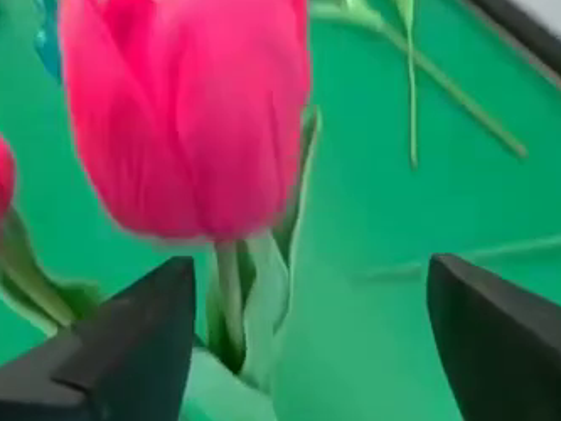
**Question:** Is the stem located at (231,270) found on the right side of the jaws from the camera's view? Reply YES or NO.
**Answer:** NO

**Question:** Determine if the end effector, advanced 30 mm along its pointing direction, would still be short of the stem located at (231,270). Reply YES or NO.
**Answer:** NO

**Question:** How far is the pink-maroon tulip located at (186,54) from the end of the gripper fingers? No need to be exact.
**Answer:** The fingertips are 5 cm from the pink-maroon tulip located at (186,54).

